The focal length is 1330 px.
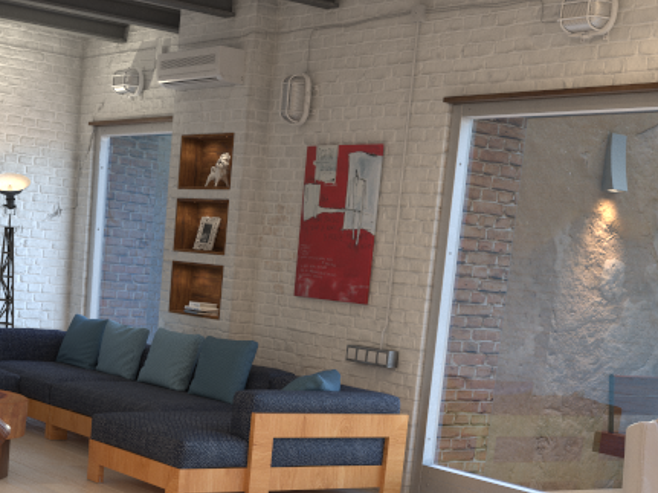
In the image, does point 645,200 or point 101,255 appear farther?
point 101,255

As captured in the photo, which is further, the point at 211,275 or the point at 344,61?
the point at 211,275

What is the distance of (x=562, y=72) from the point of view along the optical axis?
722 cm

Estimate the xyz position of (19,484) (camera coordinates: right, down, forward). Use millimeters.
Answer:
(-1699, 1281, 7135)

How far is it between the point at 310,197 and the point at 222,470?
7.99 feet

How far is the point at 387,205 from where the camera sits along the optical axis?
822cm

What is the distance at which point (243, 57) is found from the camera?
363 inches

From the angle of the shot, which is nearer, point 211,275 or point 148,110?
point 211,275

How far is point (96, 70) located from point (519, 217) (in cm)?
495

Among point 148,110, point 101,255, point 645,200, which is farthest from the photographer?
point 101,255

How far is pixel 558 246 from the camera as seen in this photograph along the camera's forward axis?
724cm

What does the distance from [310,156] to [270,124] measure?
567mm

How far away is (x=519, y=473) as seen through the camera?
7.27m

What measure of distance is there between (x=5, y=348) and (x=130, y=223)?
5.02 feet

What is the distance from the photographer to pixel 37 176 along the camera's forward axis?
11.2 meters

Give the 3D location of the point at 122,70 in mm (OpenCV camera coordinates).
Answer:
(-1588, -1316, 10622)

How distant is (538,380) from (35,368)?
12.9ft

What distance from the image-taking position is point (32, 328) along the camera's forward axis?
10239 millimetres

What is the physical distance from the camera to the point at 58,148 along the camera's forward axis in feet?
37.3

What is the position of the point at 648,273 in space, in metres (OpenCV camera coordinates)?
(1.57, 0.15, 6.75)

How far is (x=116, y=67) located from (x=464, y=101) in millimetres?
4122

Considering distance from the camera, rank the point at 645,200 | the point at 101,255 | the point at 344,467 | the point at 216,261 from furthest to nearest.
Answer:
1. the point at 101,255
2. the point at 216,261
3. the point at 344,467
4. the point at 645,200

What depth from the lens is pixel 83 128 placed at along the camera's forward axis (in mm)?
11411
